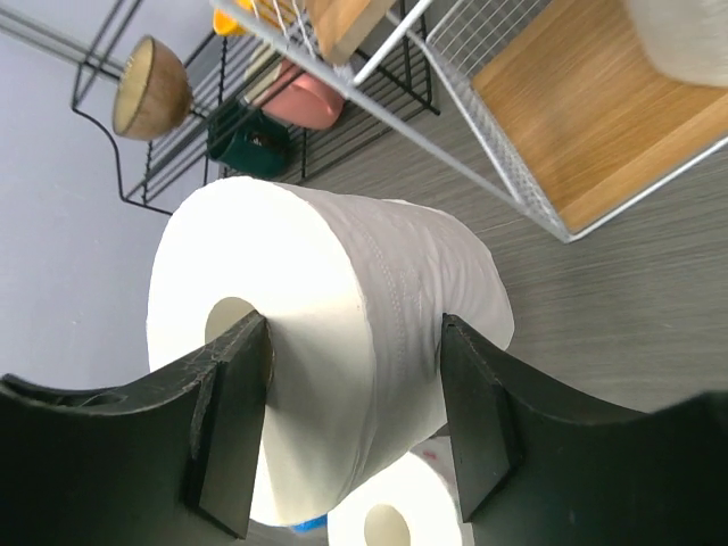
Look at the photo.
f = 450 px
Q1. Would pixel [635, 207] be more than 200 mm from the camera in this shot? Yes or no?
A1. yes

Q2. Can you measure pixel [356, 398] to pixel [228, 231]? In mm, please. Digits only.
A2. 65

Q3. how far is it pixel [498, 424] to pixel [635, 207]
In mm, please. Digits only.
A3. 294

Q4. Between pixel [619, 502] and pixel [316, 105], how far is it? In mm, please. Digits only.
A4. 519

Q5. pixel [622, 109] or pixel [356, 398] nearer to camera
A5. pixel [356, 398]

